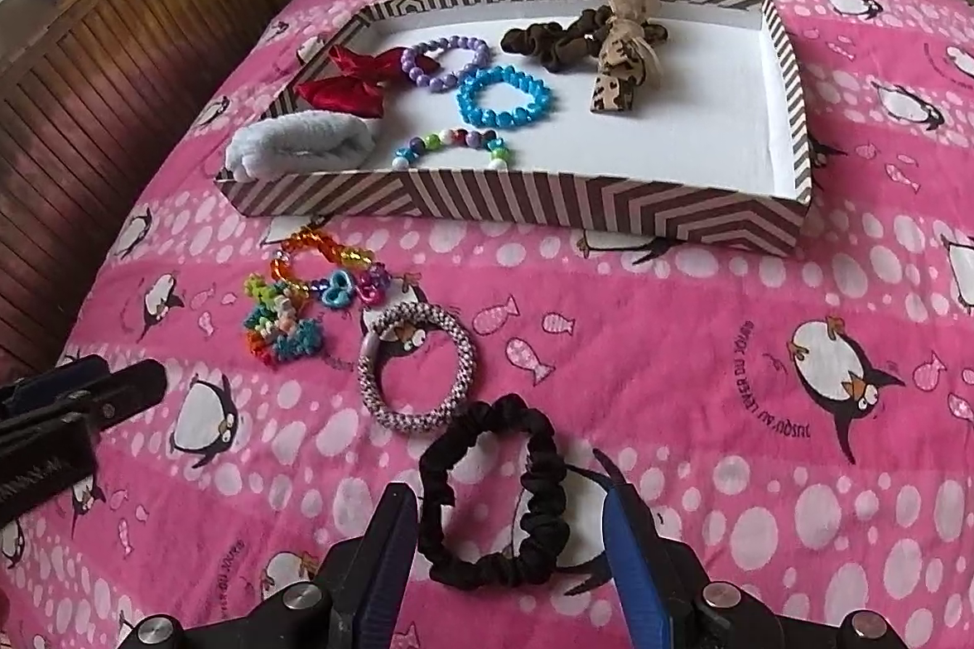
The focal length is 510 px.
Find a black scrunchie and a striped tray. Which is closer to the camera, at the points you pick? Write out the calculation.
Black scrunchie: at (508, 415), depth ≈ 18.5 cm
Striped tray: at (590, 201), depth ≈ 20.5 cm
Comparison: 18.5 < 20.5
Closer: black scrunchie
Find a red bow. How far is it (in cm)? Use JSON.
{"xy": [352, 93], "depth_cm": 28.2}
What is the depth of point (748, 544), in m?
0.154
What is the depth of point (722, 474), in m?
0.167
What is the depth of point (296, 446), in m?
0.211
